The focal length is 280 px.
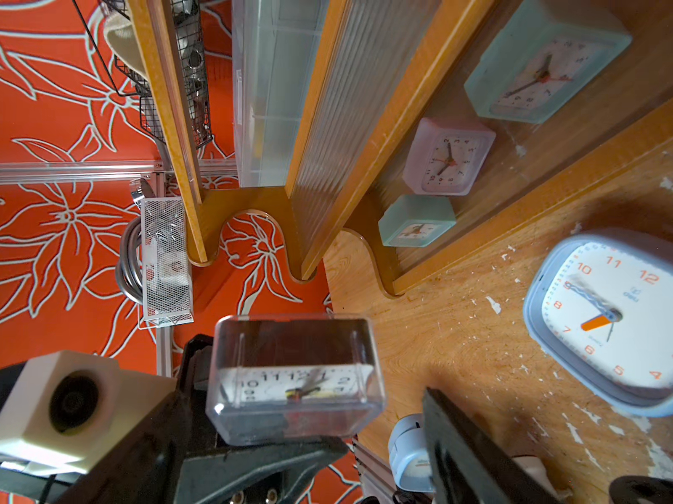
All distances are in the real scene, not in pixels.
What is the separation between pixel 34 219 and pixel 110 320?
0.313 m

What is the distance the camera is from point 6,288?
0.562 metres

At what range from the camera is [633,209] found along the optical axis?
0.695 ft

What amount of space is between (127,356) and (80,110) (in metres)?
0.521

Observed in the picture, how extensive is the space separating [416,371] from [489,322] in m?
0.163

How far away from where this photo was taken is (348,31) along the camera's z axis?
0.223 meters

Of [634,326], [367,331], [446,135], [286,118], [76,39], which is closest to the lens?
[367,331]

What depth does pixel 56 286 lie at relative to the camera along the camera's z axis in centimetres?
59.8

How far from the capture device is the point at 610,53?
0.193 metres

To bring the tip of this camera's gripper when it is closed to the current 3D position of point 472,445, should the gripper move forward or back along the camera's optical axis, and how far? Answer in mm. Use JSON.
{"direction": "back", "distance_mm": 19}

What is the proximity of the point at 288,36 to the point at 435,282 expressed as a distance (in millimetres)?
327

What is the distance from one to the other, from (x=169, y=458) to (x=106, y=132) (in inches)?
31.03

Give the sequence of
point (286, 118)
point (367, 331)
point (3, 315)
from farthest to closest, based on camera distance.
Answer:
point (3, 315), point (286, 118), point (367, 331)

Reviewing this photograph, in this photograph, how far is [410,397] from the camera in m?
0.471

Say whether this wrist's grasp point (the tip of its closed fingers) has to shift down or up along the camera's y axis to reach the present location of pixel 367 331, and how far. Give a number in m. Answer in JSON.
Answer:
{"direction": "up", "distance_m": 0.023}

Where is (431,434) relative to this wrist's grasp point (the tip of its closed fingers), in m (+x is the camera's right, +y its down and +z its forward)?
(0.042, 0.008, 0.005)

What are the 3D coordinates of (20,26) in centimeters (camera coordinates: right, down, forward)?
(-50.3, -33.6, 38.3)

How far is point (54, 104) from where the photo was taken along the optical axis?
0.507 metres

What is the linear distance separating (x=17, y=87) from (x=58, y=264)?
36.2 centimetres

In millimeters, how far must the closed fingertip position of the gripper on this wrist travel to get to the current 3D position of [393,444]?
304

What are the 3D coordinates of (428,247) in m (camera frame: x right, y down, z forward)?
(0.119, -0.006, 0.392)

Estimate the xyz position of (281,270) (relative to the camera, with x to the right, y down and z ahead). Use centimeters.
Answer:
(-16.4, 4.8, 80.3)

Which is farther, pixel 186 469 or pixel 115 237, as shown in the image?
pixel 115 237

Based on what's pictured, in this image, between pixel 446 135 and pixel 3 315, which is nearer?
pixel 446 135

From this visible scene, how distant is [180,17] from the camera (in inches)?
12.11

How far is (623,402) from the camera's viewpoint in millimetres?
197

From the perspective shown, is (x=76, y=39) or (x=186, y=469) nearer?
(x=186, y=469)
